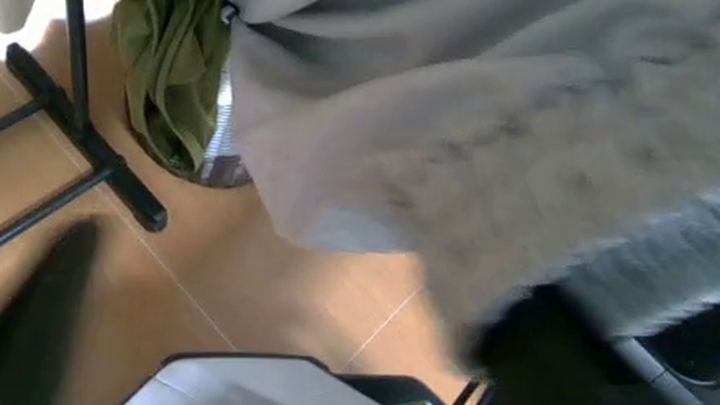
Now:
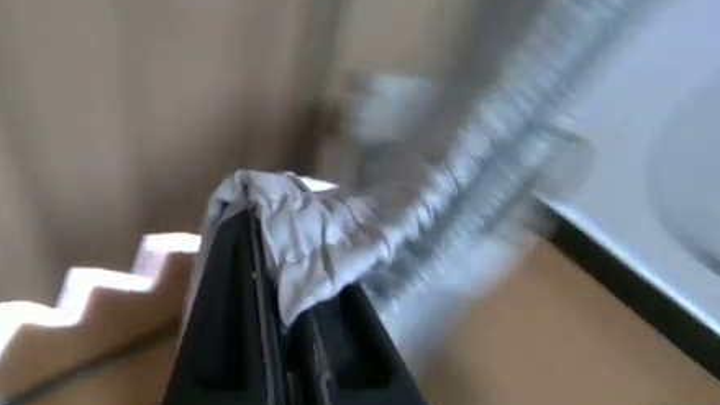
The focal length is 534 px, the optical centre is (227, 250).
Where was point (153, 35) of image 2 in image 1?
out of view
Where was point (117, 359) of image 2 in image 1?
out of view
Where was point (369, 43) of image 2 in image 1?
out of view
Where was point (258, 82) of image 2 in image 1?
out of view
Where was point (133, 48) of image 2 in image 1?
out of view
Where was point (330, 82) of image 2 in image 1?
out of view
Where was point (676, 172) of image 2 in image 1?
out of view
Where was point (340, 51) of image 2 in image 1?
out of view
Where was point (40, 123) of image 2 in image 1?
out of view
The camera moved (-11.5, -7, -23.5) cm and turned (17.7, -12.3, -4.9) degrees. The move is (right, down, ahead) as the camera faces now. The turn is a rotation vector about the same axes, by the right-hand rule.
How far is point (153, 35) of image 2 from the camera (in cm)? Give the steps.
In image 1: out of view, so can't triangulate
Depth by eye ~ 80.0 cm
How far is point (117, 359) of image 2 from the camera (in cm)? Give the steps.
In image 1: out of view, so can't triangulate
Depth by eye ~ 107.9 cm
